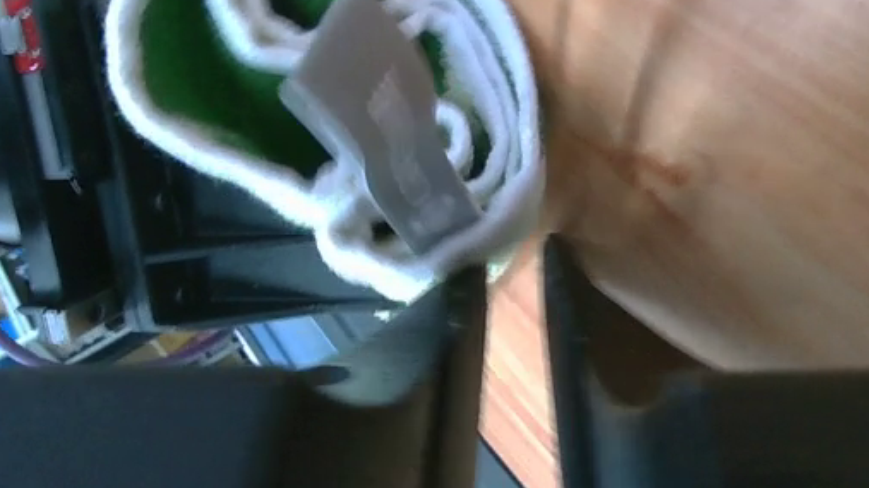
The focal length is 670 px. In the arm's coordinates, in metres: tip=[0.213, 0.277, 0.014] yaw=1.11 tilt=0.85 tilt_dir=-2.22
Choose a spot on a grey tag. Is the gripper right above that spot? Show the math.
Grey tag: pixel (360, 89)
Where the gripper would land: (536, 240)
Offset right in the picture ≈ -0.011 m
Offset up in the picture ≈ 0.051 m
Picture right, in the arm's axes = (cos(yaw), sin(yaw)) = (cos(1.11), sin(1.11)) = (0.445, 0.896)
Picture up, in the arm's axes = (-sin(yaw), cos(yaw)) = (-0.896, 0.445)
Move = offset right × picture right + offset up × picture up = -0.011 × (0.445, 0.896) + 0.051 × (-0.896, 0.445) = (-0.051, 0.013) m
New position = tip + move = (0.213, 0.277) + (-0.051, 0.013) = (0.162, 0.290) m
Length of the move = √((-0.051)² + 0.013²) = 0.053 m
Lined up (within 0.02 m)? 0.053 ≥ 0.02, so no
